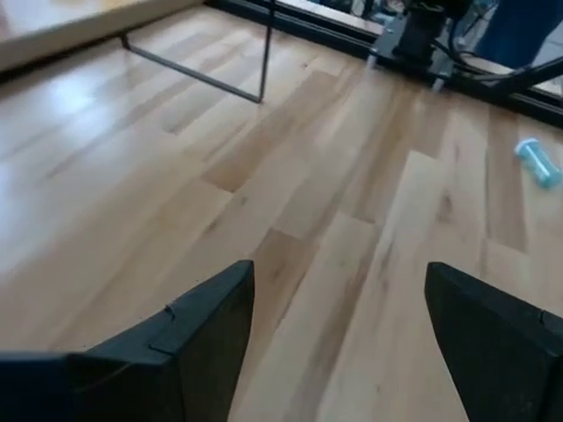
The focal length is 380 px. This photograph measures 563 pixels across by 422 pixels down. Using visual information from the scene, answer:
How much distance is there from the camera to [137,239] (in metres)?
0.295

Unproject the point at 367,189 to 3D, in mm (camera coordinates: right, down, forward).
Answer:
(86, -22, 372)

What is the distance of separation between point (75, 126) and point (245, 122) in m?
0.165

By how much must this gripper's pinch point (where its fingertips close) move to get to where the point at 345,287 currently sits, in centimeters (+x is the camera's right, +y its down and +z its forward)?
(3.0, 3.9, 17.9)

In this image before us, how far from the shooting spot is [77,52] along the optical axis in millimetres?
482

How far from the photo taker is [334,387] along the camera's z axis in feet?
0.765

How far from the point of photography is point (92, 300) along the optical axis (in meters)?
0.257

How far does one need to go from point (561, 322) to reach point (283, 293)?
0.219 m

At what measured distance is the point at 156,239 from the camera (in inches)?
11.71

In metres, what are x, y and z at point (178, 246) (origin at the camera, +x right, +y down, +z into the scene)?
(-0.077, 0.027, 0.296)

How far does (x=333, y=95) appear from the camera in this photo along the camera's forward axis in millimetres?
499

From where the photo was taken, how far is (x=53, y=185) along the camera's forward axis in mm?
322

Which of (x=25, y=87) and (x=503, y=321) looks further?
(x=25, y=87)

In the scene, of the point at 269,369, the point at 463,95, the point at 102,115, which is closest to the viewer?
the point at 269,369

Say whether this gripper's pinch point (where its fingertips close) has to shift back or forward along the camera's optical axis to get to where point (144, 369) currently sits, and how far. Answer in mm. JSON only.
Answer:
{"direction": "back", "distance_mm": 60}

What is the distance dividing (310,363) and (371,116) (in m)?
0.332

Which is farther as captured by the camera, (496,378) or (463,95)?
(463,95)

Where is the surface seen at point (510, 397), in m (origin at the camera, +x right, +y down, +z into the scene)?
(0.043, 0.035, 0.067)

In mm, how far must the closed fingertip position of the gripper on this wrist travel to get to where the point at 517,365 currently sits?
50

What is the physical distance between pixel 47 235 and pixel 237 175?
156 mm

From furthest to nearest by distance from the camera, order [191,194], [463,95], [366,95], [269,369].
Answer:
1. [463,95]
2. [366,95]
3. [191,194]
4. [269,369]

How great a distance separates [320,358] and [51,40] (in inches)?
9.27

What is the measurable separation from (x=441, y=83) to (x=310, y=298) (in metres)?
0.429

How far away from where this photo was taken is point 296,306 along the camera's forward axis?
0.887 feet

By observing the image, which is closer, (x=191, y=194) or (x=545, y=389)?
(x=545, y=389)

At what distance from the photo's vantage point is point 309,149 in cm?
40.6

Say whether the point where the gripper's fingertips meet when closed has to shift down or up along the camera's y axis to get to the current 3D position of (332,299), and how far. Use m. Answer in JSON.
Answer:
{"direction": "down", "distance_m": 0.045}
